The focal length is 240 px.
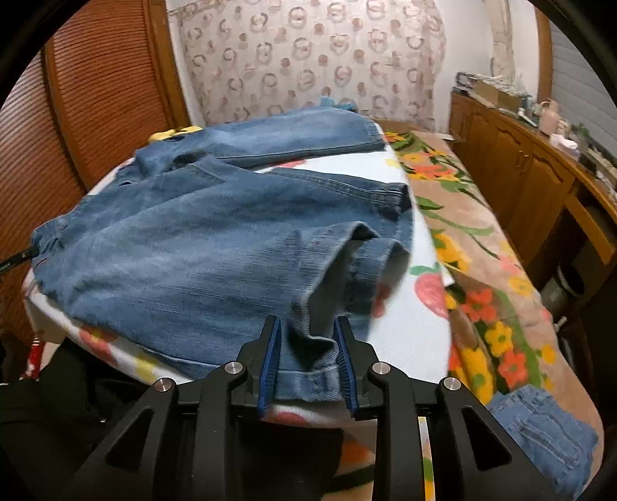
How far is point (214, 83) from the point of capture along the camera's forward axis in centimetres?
157.1

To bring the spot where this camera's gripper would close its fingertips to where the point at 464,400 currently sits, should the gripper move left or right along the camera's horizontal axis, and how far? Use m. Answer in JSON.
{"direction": "right", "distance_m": 0.048}

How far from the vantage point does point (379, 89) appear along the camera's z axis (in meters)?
1.524

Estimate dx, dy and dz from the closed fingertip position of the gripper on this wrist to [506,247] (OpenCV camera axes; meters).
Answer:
(0.575, -0.089, 0.394)

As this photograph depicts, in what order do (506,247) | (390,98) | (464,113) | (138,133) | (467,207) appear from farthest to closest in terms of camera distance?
(390,98), (464,113), (138,133), (467,207), (506,247)

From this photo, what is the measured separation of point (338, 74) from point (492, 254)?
5.913ft

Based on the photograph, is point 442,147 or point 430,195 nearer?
point 430,195

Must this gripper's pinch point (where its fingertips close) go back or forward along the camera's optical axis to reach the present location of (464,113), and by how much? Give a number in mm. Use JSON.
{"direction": "forward", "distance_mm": 1151}

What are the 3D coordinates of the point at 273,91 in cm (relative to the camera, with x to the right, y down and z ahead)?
(-26.1, -144.4, 163.8)

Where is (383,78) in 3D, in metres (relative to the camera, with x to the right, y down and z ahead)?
(0.617, -1.485, 1.440)

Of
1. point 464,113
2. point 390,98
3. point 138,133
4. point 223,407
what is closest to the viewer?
point 223,407

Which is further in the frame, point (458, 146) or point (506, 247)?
point (458, 146)

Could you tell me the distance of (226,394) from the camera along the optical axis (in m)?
0.062

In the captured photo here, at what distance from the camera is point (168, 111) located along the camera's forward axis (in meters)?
1.001

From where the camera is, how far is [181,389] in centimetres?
6.5

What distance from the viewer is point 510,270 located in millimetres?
468

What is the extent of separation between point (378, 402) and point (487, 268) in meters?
0.596

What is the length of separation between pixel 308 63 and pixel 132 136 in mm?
1444

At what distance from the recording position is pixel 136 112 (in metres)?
0.786

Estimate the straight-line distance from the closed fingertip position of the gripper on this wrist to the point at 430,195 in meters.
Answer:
0.754

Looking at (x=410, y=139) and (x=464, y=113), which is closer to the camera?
(x=410, y=139)

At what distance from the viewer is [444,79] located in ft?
4.290

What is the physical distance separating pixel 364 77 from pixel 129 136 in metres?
1.706

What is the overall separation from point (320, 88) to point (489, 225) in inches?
67.67

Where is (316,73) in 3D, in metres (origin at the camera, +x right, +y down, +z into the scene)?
(0.090, -1.532, 1.504)

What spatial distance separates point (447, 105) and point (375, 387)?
2296mm

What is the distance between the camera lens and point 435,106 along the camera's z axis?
1509 millimetres
